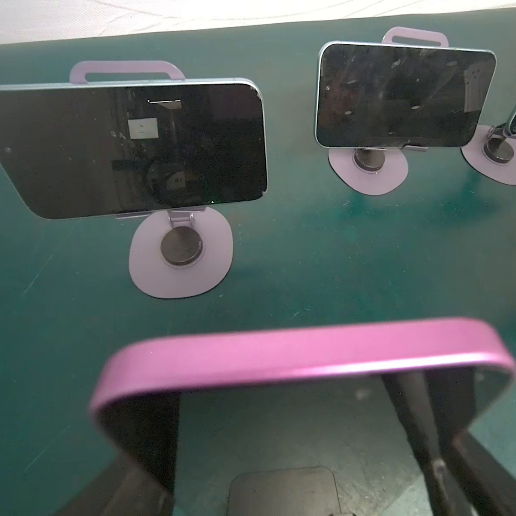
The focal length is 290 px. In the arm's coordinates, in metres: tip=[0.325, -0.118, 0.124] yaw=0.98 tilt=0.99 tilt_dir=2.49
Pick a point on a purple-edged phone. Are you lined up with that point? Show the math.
Purple-edged phone: at (304, 357)
Spot straight below the gripper: (282, 420)
Offset right in the picture ≈ -0.005 m, ignoring height (the point only appears right of the landing spot because of the viewpoint)
Offset up in the picture ≈ 0.005 m
Picture right, in the arm's axes = (cos(yaw), sin(yaw)) = (cos(0.98), sin(0.98)) = (0.557, 0.830)
Picture up, in the arm's axes = (-sin(yaw), cos(yaw)) = (-0.830, 0.557)
Move = offset right × picture right + offset up × picture up = -0.005 × (0.557, 0.830) + 0.005 × (-0.830, 0.557) = (-0.007, -0.001) m
Goal = tip + move = (0.325, -0.118) + (-0.007, -0.001) = (0.318, -0.119) m
Length of the move = √((-0.007)² + (-0.001)²) = 0.007 m
Lined up (within 0.02 m)? 0.007 < 0.02, so yes
